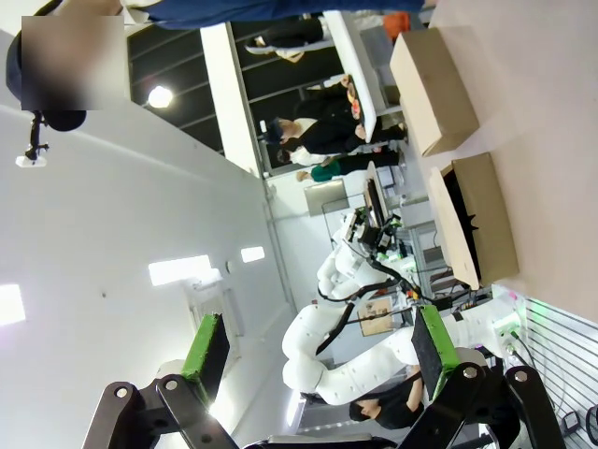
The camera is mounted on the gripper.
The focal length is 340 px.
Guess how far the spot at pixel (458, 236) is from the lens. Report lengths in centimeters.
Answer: 64.1
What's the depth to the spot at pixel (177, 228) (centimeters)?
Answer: 290.1
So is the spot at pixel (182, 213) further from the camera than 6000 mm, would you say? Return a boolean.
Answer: false
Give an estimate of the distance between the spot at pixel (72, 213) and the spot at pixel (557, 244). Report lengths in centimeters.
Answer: 220.1
